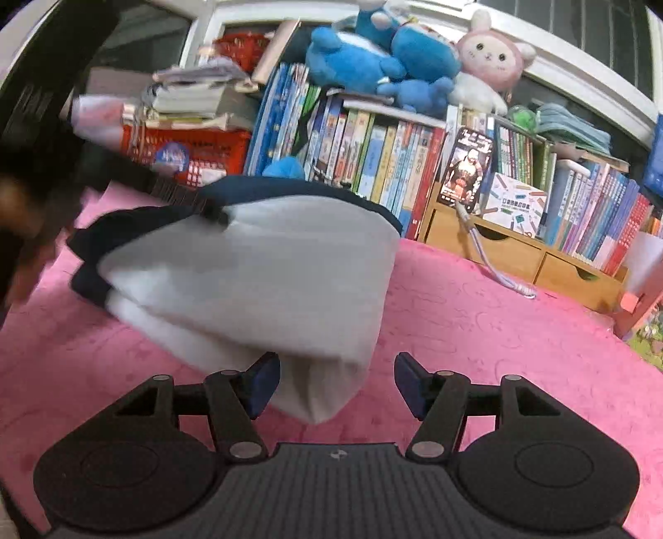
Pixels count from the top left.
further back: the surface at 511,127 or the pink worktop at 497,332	the surface at 511,127
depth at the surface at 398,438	15 centimeters
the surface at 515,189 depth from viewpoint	48 centimeters
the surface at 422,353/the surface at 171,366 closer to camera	the surface at 171,366
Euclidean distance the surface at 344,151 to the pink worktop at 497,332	43 centimeters
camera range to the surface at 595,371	27 centimeters
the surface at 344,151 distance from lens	55 centimeters
